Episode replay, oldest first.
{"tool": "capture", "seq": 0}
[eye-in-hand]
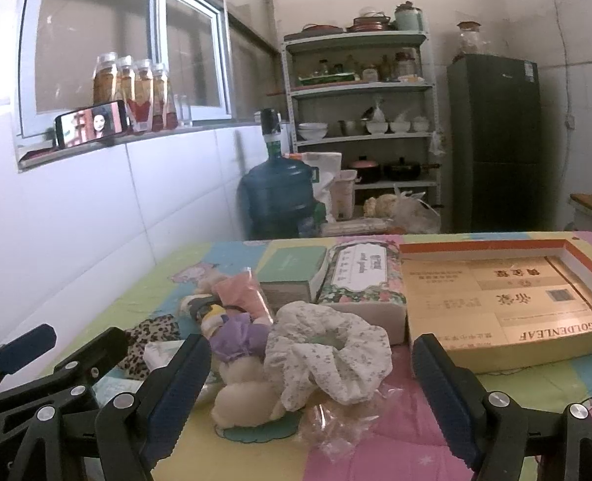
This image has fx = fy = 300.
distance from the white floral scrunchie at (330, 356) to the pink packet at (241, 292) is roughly 0.13m
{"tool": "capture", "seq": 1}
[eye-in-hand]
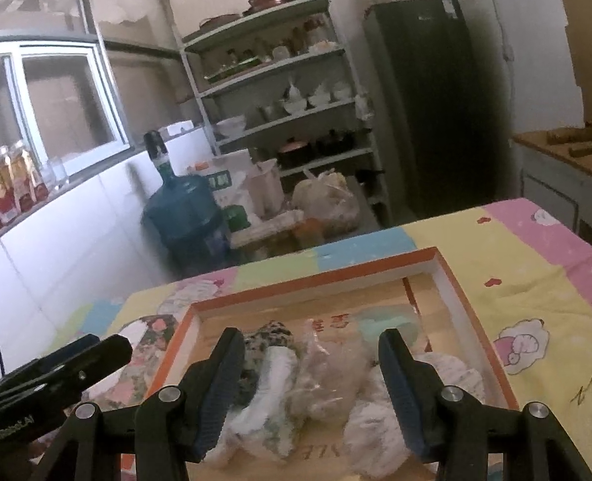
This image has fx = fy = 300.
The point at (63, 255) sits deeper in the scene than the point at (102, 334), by 0.19m.
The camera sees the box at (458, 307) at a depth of 0.23m.
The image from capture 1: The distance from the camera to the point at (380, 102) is 1.92m.
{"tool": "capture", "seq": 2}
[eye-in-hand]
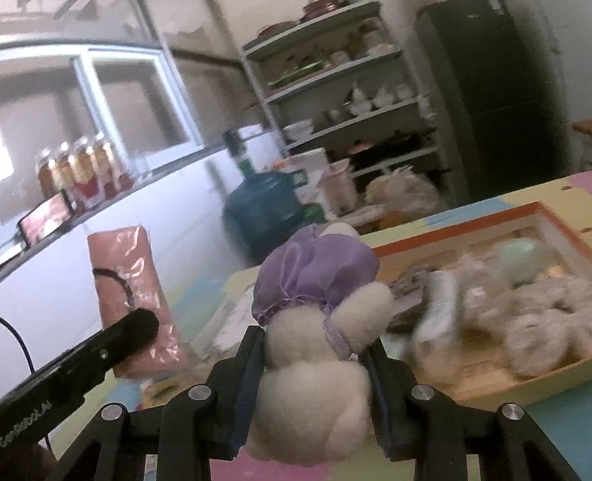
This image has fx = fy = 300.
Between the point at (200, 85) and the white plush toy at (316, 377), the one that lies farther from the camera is the point at (200, 85).
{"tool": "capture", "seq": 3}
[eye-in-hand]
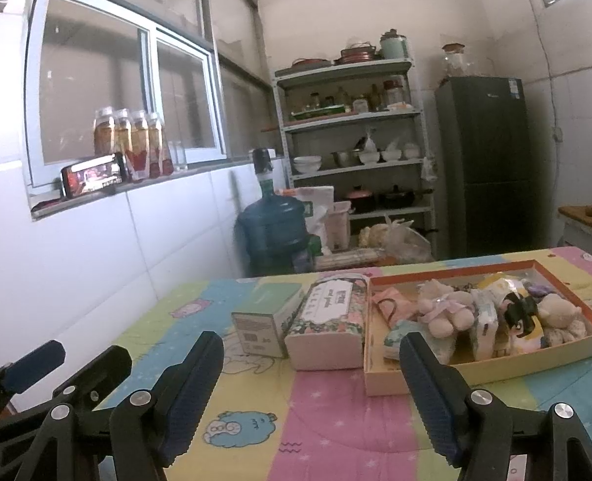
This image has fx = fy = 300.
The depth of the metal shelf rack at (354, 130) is 2.21m.
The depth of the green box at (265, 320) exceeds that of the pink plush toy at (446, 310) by 0.06m.
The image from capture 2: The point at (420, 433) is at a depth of 0.06m.
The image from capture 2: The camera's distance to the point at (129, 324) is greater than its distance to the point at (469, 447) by 0.08m.
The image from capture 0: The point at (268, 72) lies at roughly 2.03m from the camera.
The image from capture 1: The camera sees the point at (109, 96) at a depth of 1.02m.
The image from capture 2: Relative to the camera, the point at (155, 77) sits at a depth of 1.10m.
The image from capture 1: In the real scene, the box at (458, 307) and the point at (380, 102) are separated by 2.03m, point to point.
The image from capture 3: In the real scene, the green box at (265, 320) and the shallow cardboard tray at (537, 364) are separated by 0.31m, point to point.
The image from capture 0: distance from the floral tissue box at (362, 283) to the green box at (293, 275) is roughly 0.07m
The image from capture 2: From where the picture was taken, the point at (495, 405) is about 0.13m away.
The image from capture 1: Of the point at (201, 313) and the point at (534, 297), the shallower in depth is the point at (534, 297).
